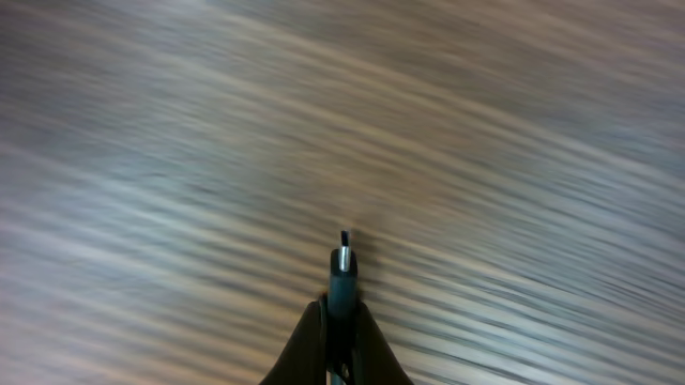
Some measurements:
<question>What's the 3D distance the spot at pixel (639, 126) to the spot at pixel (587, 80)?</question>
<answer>1.6 centimetres</answer>
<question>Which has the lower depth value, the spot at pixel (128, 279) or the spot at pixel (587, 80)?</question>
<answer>the spot at pixel (587, 80)</answer>
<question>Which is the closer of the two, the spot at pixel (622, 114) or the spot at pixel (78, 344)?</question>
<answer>the spot at pixel (622, 114)</answer>
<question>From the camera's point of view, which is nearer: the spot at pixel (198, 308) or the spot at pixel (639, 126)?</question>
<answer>the spot at pixel (639, 126)</answer>
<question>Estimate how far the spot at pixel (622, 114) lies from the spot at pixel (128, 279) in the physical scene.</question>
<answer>13.1 centimetres</answer>
